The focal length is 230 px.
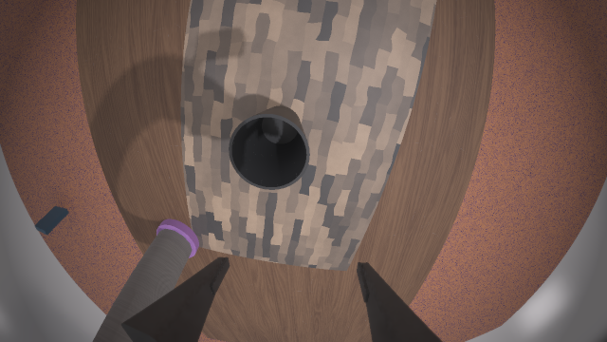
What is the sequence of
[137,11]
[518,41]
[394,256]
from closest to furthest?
[137,11] → [394,256] → [518,41]

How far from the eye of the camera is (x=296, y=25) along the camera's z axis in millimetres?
224

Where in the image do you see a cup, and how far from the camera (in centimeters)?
(270, 149), 27.5 centimeters

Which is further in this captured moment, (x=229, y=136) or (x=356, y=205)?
(x=356, y=205)

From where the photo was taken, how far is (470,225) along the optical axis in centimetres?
126.9

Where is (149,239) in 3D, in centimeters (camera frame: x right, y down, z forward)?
(-34.1, 15.2, 40.2)

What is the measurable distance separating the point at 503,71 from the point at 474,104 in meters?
1.07

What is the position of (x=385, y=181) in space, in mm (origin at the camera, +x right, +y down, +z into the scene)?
(121, 16, 318)

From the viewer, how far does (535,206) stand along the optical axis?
1.21 meters

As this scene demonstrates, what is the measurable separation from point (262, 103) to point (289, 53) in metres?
0.07

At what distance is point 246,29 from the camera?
0.743 ft

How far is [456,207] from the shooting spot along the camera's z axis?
1.116 feet

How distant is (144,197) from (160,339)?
1.283 feet

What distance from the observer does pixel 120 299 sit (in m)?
0.20

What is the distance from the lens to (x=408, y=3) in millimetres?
202

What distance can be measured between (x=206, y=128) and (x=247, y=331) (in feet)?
2.15

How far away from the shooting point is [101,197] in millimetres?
1244

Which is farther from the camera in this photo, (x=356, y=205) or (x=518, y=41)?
(x=518, y=41)
